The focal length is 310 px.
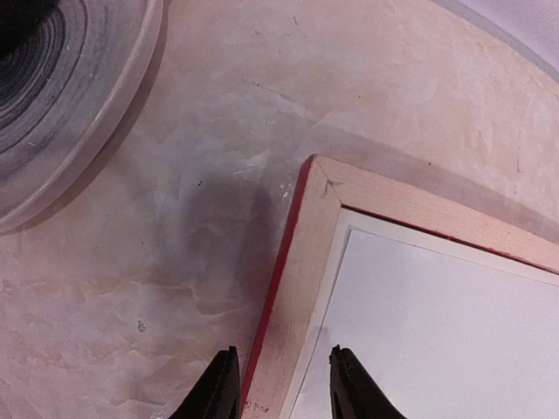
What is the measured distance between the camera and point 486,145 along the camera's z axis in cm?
14.8

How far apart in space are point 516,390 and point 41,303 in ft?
0.978

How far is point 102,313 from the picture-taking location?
118 millimetres

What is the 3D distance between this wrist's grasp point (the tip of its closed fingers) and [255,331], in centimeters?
3.5

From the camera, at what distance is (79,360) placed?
115mm

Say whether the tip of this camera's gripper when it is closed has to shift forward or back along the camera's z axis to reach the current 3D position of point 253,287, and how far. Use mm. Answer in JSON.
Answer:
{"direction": "forward", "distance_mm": 33}

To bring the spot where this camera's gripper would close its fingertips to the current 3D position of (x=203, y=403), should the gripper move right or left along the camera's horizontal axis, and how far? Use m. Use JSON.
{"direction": "left", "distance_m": 0.019}

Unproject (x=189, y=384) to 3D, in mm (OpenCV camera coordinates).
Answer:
(-41, 80, 122)

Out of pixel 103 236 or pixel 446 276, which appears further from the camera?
pixel 446 276

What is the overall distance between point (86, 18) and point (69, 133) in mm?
61

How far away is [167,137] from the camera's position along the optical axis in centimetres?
12.5

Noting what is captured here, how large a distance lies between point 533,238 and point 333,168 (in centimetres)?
13.6

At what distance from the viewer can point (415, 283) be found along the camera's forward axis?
13.7cm

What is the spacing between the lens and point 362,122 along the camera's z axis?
137 millimetres

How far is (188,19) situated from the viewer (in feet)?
0.421

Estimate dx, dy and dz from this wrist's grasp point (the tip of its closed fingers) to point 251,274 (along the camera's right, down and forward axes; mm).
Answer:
(-14, -24, 33)

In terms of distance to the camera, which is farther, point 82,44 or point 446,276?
point 446,276

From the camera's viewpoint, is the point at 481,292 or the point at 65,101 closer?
the point at 65,101

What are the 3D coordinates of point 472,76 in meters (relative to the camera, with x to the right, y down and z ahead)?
(0.116, -0.081, 0.149)

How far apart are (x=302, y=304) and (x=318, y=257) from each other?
0.021 meters

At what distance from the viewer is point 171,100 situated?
126mm

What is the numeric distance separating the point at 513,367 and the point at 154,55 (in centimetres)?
28.2

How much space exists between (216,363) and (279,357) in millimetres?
48

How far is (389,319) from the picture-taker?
135 millimetres

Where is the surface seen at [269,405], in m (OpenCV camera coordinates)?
(-0.005, 0.087, 0.119)
